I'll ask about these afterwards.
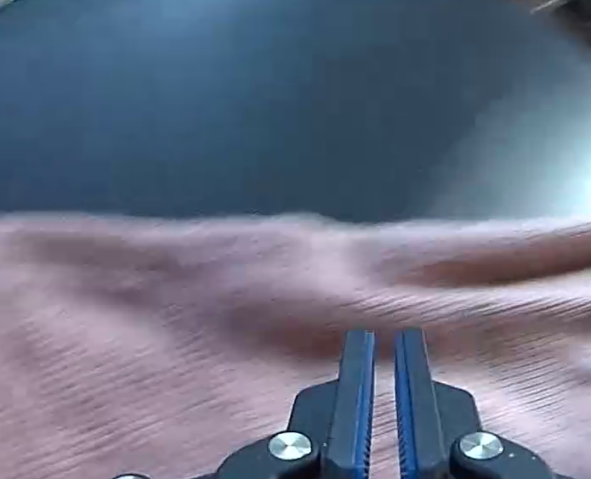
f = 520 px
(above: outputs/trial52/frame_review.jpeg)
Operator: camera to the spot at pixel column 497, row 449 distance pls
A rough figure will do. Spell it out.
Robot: seven centimetres
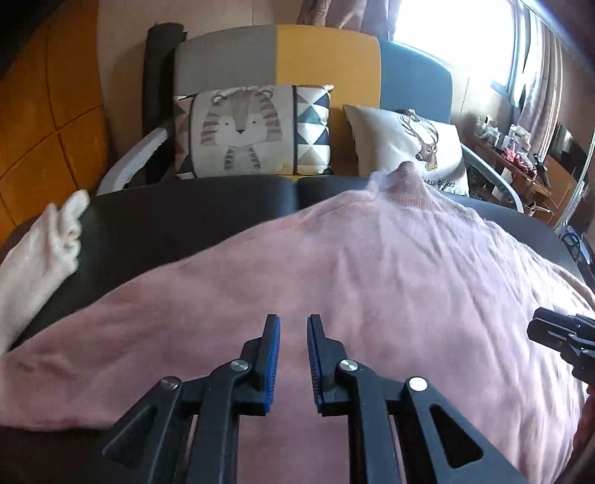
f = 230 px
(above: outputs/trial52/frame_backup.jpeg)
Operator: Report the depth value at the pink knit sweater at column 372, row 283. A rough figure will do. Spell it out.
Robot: twenty-one centimetres
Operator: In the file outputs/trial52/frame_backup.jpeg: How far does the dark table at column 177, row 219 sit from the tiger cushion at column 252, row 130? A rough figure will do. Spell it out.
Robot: forty-six centimetres
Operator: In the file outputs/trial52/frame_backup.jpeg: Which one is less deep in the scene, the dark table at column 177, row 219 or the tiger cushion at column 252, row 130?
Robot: the dark table
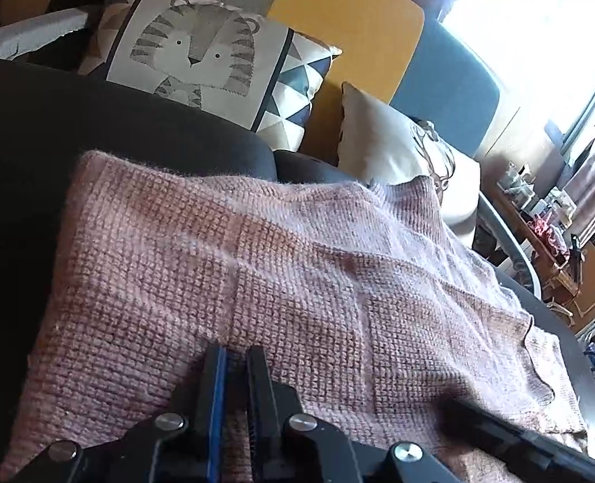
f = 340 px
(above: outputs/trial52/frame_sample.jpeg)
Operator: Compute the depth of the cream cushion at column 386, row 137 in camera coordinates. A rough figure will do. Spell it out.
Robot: seventy-four centimetres
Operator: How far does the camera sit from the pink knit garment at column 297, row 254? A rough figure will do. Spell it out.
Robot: seventeen centimetres
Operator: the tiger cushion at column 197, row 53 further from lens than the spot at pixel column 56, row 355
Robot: yes
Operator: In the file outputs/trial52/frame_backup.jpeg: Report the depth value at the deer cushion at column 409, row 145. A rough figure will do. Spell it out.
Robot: sixty centimetres
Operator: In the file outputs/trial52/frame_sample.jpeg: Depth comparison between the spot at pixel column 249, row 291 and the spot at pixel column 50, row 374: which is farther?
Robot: the spot at pixel column 249, row 291
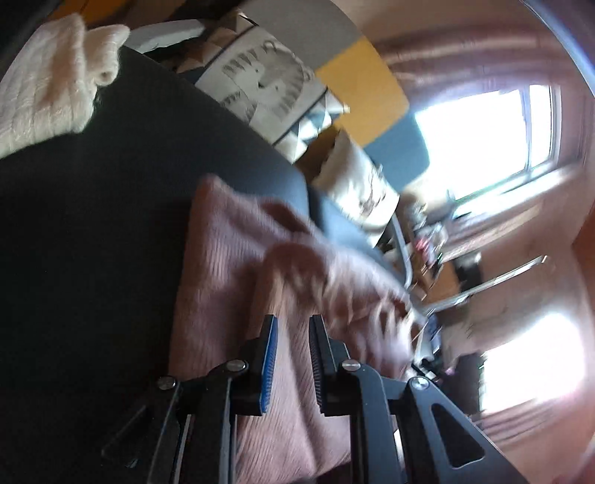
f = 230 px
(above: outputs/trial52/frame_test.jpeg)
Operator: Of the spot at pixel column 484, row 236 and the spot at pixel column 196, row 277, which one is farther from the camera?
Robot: the spot at pixel column 484, row 236
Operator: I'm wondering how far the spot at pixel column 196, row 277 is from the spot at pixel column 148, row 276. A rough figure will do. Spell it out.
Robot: three centimetres
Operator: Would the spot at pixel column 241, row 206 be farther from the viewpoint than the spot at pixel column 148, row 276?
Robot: yes
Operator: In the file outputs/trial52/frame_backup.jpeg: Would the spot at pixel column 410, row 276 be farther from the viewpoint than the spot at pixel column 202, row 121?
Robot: no
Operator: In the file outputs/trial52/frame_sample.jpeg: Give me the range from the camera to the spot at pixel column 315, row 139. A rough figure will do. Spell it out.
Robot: seventy-nine centimetres
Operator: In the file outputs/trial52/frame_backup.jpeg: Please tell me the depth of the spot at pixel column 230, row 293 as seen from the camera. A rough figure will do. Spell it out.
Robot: nineteen centimetres
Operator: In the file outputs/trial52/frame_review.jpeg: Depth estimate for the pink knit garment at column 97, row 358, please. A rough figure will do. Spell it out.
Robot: fourteen centimetres
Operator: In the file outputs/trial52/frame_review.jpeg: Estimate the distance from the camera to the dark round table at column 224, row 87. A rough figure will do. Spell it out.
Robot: twenty-three centimetres
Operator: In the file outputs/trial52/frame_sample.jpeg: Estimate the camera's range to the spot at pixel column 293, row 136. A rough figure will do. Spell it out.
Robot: seventy-two centimetres
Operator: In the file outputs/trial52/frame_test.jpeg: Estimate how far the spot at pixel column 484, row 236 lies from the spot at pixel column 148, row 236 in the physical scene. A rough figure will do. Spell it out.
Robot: two hundred nineteen centimetres
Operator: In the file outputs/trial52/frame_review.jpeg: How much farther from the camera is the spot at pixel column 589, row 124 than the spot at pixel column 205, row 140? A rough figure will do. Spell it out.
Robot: eleven centimetres
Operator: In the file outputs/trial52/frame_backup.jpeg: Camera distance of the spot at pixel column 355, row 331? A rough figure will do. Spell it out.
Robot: eighteen centimetres
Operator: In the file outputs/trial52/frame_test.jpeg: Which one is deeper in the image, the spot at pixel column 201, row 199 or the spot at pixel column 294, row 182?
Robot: the spot at pixel column 294, row 182
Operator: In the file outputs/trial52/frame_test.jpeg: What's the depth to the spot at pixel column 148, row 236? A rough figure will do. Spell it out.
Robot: thirteen centimetres
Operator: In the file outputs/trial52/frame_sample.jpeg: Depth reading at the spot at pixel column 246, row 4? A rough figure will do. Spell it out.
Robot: sixty-five centimetres
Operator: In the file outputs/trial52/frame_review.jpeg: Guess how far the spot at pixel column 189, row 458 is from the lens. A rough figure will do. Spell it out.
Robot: thirteen centimetres
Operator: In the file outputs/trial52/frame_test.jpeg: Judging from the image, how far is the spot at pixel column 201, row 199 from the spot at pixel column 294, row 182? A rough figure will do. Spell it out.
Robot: twenty centimetres
